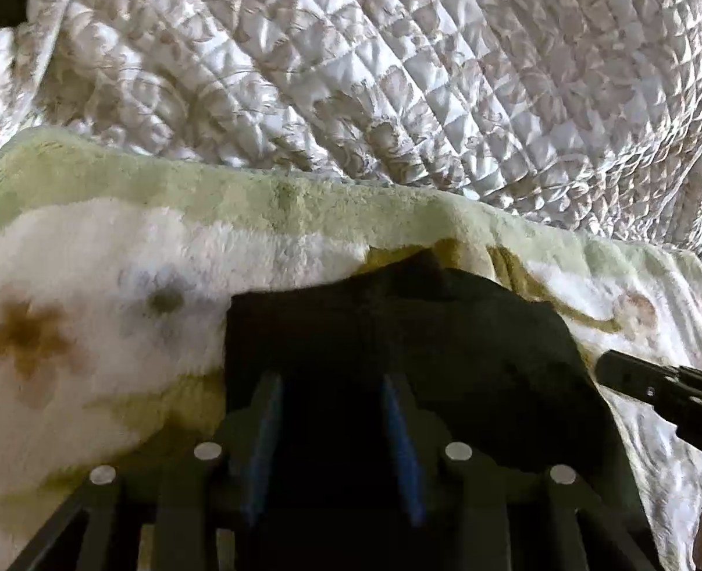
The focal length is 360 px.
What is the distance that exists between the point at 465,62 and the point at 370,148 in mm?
121

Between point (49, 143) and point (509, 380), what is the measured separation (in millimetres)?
336

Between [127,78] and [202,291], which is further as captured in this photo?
[127,78]

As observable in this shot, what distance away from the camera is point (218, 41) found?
20.9 cm

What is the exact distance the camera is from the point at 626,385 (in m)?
0.144

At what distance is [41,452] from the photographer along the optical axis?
3.53 inches

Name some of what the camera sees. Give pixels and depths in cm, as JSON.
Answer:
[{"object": "black pants", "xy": [392, 332], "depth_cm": 15.4}]

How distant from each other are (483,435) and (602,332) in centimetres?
20.0

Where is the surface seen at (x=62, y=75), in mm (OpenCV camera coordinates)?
(-232, -174, 182)

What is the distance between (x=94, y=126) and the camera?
0.748 feet

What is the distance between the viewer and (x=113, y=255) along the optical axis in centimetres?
16.6

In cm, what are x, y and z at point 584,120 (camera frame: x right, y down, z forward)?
(24.8, -17.1, 28.7)

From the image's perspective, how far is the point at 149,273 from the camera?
0.169 m

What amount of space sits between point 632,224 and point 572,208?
16.9 centimetres

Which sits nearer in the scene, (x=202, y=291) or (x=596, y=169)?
(x=202, y=291)

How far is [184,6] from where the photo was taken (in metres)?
0.183

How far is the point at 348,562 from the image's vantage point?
0.091m

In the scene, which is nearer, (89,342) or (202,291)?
(89,342)
